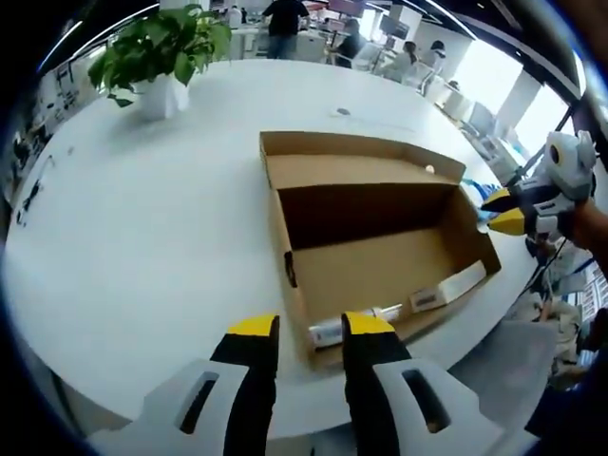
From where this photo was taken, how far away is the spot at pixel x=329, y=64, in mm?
2016 millimetres
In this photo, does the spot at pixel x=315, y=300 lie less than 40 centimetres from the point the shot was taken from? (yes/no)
Yes
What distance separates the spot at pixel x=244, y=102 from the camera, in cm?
42.1 centimetres
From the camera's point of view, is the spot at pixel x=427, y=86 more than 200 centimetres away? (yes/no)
Yes
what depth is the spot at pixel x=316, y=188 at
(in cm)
19.2 centimetres
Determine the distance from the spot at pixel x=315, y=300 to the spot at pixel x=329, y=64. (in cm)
287.4 centimetres
